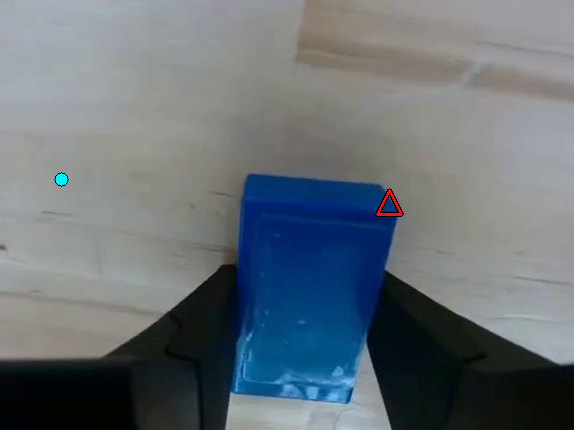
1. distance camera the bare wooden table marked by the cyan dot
Estimated at 3.8 inches.
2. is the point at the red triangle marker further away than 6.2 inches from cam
No.
